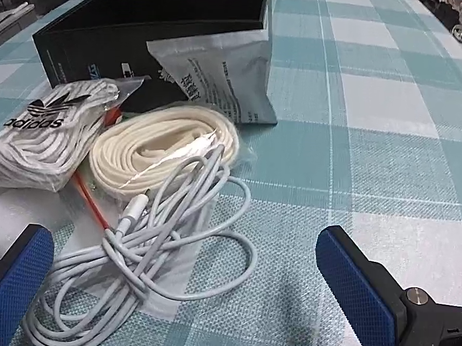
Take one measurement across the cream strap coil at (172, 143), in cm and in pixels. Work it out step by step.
True size ~ 8.5 cm
Opposite edges: (91, 172), (232, 123)
Size in the image = sqrt((232 - 91)**2 + (172 - 123)**2) = 149 px
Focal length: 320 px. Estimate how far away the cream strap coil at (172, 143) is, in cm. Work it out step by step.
Depth = focal length * true size / size in the image = 320 * 8.5 / 149 = 18.3 cm
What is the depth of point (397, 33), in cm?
31.5
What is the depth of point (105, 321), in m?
0.119
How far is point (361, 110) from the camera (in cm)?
21.6
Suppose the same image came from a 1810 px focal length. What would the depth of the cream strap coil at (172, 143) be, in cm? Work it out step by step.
Depth = focal length * true size / size in the image = 1810 * 8.5 / 149 = 103.3 cm
